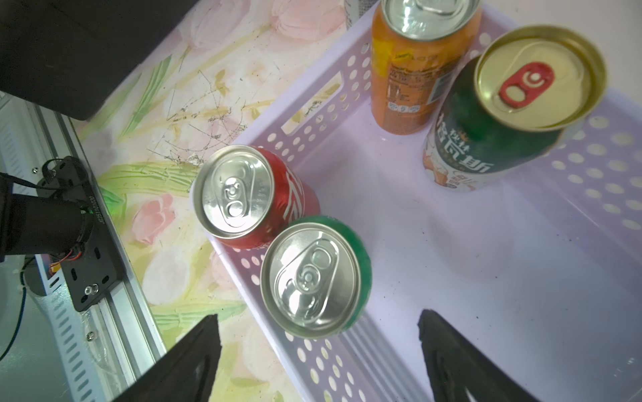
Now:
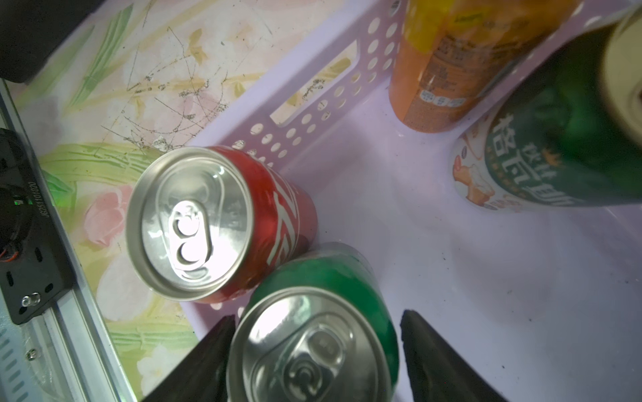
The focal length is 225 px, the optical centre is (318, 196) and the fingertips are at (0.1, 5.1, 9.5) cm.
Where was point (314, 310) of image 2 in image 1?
[314, 238]
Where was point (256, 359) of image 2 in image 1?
[278, 270]
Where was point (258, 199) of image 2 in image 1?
[277, 177]
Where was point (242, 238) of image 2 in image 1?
[267, 200]
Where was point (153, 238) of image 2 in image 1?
[210, 202]
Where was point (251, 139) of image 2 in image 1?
[268, 145]
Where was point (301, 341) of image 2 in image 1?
[306, 256]
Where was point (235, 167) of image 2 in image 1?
[263, 156]
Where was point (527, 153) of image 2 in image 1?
[452, 136]
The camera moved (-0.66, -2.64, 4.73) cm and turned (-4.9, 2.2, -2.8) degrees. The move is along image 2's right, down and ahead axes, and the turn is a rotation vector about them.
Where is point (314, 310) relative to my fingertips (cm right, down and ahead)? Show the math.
Same point in image 1: (314, 238)
Lens distortion: small
Corrected for the turn = (314, 238) rotated by (4.9, -2.2, 2.8) degrees = (304, 218)
Parallax in y = 218 - 310 = -92 px
Pixels from centre = 218 - 196 = 22 px
Depth = (focal length × move down - pixels from centre × move ahead) / parallax = (225 × (-2.64) - 22 × 4.73) / (-92) = (-594 - 104.06) / (-92) = -698.06 / (-92) = 7.6 cm
Right of the camera ≈ -0.1 cm
Down from the camera ≈ 3.6 cm
Offset = (right, down, depth) - fingertips = (-0.1, 3.6, 7.6) - (0.1, 5.1, 9.5) = (-0.2, -1.5, -1.9) cm
Would the fingertips close on that exact spot? no
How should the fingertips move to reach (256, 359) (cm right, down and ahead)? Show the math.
Same point in image 1: (278, 270)
Lens distortion: small
Corrected for the turn = (278, 270) rotated by (4.9, -2.2, 2.8) degrees = (267, 248)
Parallax in y = 248 - 359 = -111 px
Pixels from centre = 248 - 196 = 52 px
Depth = (focal length × move down - pixels from centre × move ahead) / parallax = (225 × (-2.64) - 52 × 4.73) / (-111) = (-594 - 245.96) / (-111) = -839.96 / (-111) = 7.6 cm
Right of the camera ≈ -2.1 cm
Down from the camera ≈ 5.1 cm
Offset = (right, down, depth) - fingertips = (-2.1, 5.1, 7.6) - (0.1, 5.1, 9.5) = (-2.2, 0.0, -1.9) cm
Would the fingertips close on that exact spot? maybe
